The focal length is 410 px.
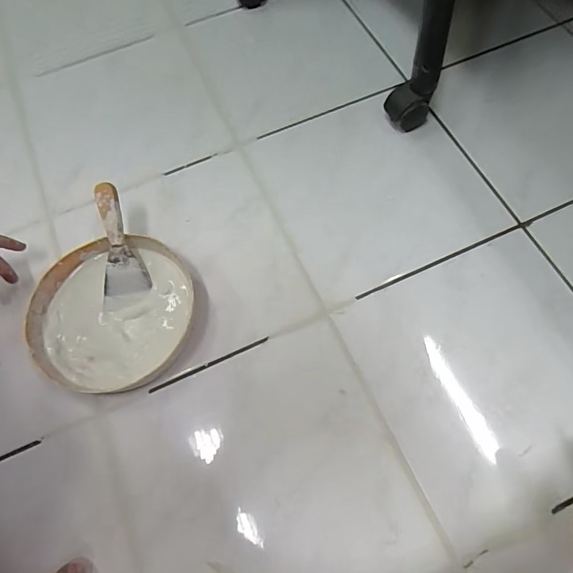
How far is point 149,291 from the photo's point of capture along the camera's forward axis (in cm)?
53.3

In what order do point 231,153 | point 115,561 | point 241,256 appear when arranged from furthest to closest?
point 231,153
point 241,256
point 115,561

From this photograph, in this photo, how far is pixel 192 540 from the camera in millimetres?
438

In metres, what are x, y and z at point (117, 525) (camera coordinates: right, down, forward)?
(-0.183, 0.259, 0.447)

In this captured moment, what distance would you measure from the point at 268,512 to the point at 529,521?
27.7cm

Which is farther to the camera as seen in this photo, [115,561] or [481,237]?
[481,237]

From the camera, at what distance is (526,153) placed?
634mm

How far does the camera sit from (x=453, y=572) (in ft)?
1.39

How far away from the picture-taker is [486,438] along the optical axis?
1.552 ft

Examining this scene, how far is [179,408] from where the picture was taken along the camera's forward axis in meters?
0.50

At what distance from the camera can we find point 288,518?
448mm

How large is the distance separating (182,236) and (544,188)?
0.53m

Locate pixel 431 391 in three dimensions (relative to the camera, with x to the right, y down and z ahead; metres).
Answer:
(0.173, 0.125, 0.491)

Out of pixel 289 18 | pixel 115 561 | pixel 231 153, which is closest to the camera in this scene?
pixel 115 561

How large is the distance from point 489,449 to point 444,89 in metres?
0.56

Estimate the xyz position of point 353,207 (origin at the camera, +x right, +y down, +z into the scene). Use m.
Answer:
(0.097, -0.113, 0.596)

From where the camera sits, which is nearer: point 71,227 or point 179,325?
point 179,325

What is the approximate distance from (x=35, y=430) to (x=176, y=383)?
0.18 meters

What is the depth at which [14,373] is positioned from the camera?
20.55 inches

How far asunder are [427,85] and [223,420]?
1.748 ft

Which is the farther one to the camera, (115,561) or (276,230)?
(276,230)

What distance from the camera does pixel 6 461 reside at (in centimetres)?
47.6

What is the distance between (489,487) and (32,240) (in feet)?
2.17
